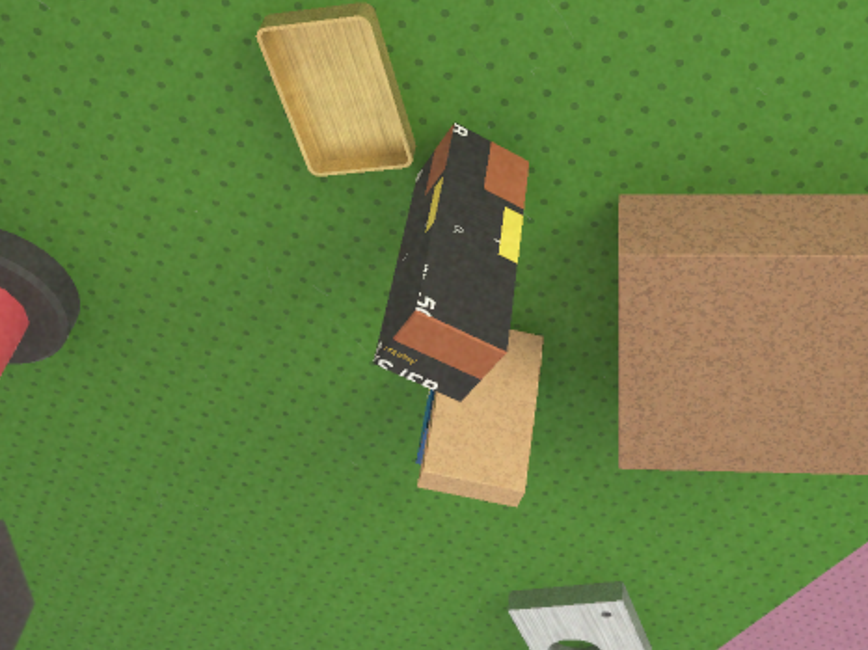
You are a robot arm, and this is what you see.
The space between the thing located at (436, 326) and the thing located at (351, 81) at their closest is 0.8 cm.
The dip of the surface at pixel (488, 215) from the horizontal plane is 90 degrees.
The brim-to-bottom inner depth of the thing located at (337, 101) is 0.9 cm.
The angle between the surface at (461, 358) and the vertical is 90 degrees.
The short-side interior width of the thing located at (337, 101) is 4.7 cm.
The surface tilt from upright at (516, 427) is 10 degrees.
